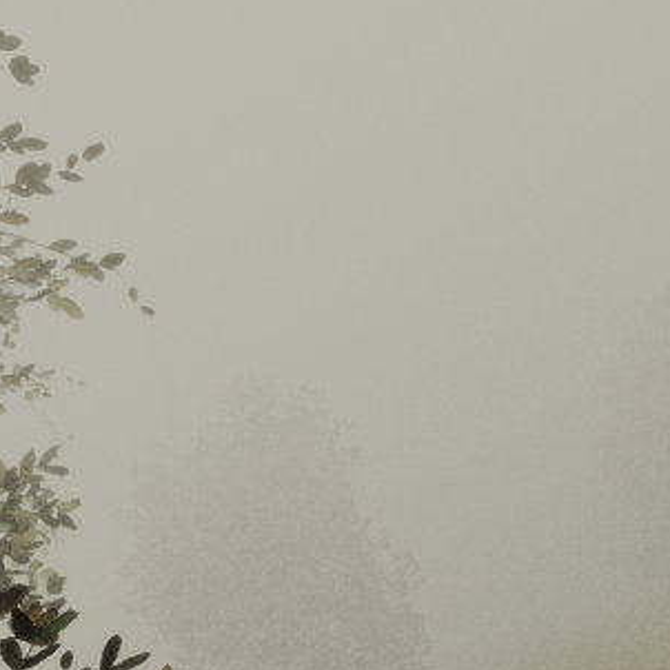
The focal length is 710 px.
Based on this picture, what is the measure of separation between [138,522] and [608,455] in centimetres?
3262

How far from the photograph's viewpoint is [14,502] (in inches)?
200

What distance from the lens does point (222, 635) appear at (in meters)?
27.1

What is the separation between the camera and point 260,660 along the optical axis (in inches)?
1027

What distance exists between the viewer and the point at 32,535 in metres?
5.12

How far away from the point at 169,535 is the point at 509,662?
26427mm

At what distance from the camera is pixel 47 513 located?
5197 millimetres

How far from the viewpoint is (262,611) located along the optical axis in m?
28.3

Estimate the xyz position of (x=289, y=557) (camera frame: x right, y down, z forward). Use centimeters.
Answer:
(-178, 925, 2907)

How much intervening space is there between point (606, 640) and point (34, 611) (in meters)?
33.9
